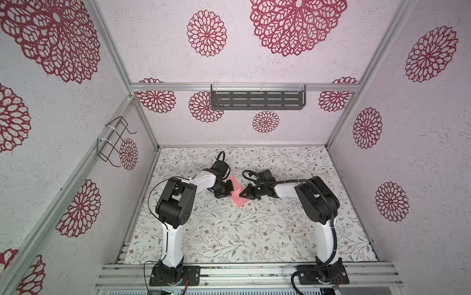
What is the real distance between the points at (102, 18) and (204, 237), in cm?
101.2
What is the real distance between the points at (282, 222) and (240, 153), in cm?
50.1
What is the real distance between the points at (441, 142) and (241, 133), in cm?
89.6
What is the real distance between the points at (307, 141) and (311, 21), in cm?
69.6
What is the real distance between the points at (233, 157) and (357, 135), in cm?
72.1
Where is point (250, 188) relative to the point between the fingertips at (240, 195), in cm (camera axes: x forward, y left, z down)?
-8.3, -4.9, -5.0
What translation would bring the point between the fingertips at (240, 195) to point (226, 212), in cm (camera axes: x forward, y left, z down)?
-6.0, 7.0, 7.7
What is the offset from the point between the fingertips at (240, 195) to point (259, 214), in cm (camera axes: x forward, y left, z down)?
-6.8, -9.9, 8.7
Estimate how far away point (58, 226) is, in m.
0.582
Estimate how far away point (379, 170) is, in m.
0.857
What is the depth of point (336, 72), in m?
0.914
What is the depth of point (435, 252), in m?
0.616
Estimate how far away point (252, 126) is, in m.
1.183
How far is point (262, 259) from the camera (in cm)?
79.7
